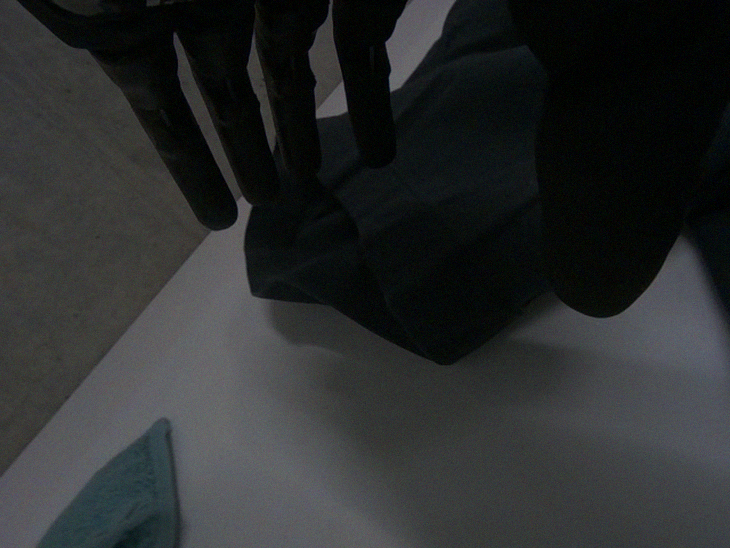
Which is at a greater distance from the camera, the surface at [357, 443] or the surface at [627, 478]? surface at [357, 443]
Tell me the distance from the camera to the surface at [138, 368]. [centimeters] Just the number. 38.8
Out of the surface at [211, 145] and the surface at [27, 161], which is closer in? surface at [27, 161]
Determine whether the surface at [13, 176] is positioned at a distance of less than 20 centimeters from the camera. nope
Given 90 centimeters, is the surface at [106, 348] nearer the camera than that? yep
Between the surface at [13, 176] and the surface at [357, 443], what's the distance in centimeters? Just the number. 46.5
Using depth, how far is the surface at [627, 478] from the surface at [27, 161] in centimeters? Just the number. 54.9
